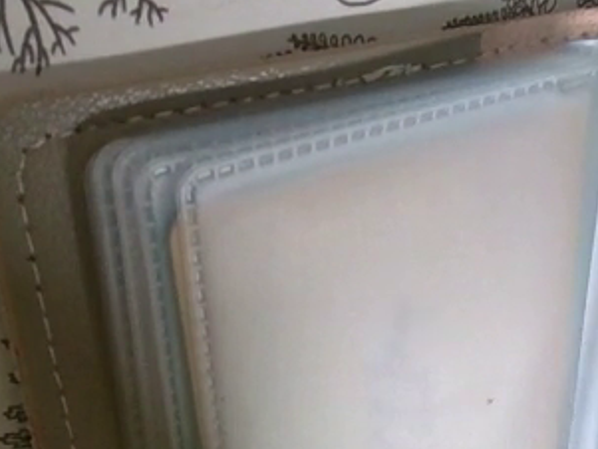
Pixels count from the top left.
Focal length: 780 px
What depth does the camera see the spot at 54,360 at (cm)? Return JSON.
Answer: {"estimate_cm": 7.5}
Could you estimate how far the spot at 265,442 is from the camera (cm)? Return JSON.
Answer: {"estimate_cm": 8.4}
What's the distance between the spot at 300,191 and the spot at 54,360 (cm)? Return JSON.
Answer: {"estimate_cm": 3.0}
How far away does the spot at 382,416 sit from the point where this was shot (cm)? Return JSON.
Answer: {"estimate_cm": 9.3}
